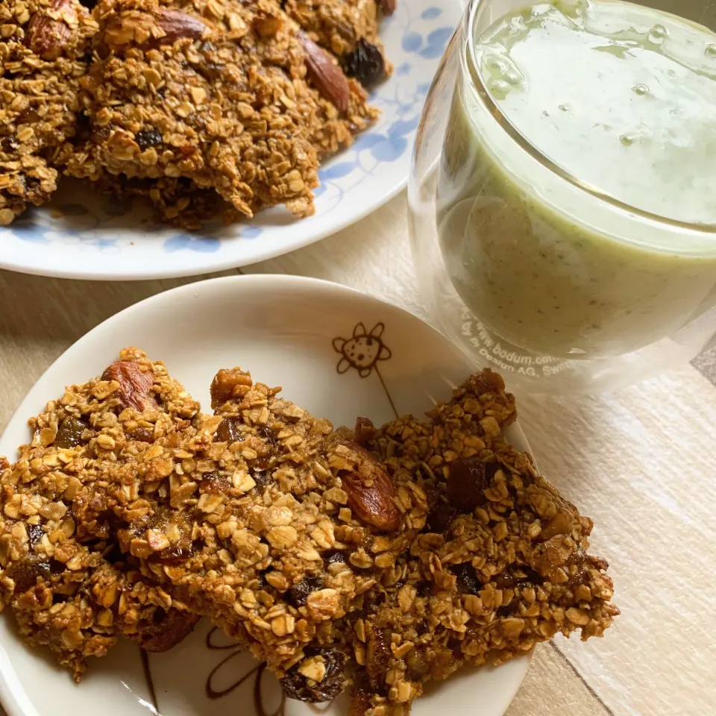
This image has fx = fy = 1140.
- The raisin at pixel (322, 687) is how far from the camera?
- 242 millimetres
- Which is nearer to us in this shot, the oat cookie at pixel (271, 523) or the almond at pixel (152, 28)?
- the oat cookie
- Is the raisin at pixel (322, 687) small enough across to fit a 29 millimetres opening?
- yes
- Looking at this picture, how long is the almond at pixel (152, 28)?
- 27 millimetres
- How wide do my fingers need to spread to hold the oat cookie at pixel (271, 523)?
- 51 millimetres
